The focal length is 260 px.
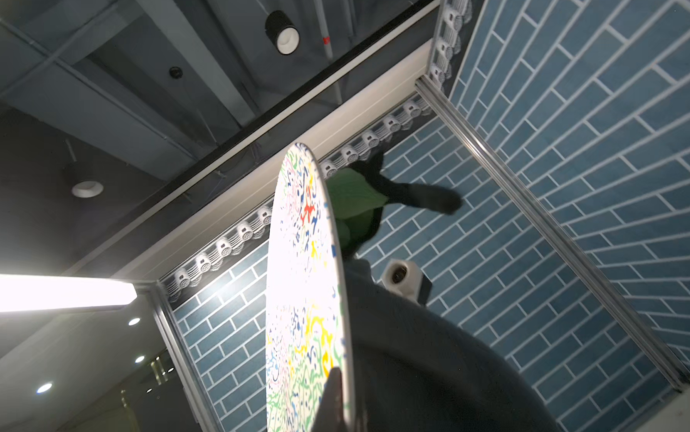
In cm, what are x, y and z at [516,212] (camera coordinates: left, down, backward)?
(-46.3, -0.7, -70.6)

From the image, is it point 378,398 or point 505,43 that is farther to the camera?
point 505,43

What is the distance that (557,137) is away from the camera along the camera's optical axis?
0.54 metres

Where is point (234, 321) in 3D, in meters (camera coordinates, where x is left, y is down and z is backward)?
(0.301, 0.269, -0.692)

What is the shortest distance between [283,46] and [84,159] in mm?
1420

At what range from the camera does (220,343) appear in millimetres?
684

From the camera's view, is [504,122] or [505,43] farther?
[504,122]

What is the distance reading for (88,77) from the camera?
137.3 cm

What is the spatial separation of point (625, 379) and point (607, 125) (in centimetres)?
56.5

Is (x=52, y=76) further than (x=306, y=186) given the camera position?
Yes

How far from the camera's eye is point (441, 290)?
2.221 feet

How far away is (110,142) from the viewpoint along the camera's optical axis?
1.58 metres

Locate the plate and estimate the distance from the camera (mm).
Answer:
(301,309), 157 mm

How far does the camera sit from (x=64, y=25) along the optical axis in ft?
3.81

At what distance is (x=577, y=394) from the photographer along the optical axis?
1.970 ft

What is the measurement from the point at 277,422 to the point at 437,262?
58.5 cm

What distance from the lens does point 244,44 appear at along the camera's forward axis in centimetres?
172.5

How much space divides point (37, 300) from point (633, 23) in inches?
40.71
